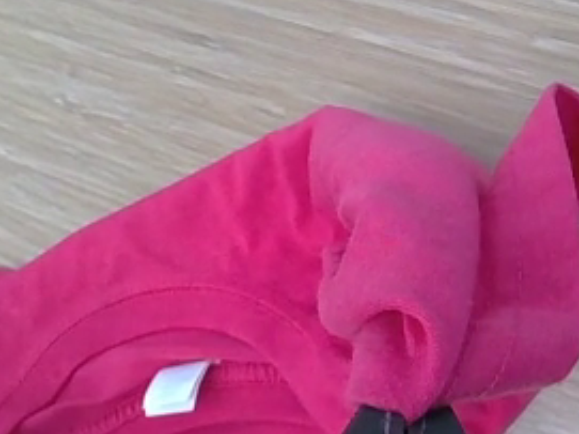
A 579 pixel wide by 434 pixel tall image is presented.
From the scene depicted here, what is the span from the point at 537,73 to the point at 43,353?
25.3 centimetres

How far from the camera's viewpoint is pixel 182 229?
0.38 m

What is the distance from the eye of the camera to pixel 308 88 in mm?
392

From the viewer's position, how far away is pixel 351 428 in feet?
0.39

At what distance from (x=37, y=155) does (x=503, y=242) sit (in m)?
0.33

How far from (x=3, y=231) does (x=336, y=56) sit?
0.639 feet

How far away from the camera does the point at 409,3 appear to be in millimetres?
380

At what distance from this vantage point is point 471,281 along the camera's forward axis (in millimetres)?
150

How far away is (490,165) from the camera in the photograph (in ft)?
1.12

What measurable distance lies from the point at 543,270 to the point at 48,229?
317 mm

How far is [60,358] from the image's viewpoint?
39.7 cm

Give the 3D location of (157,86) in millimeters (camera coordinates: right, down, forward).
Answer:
(-62, -62, 432)

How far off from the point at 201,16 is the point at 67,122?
0.09m

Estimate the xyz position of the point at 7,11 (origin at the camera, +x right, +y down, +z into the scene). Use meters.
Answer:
(-0.148, -0.108, 0.491)

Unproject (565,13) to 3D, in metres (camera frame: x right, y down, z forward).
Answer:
(0.115, -0.085, 0.346)

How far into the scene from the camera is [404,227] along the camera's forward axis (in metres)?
0.16

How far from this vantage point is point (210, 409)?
0.35 meters
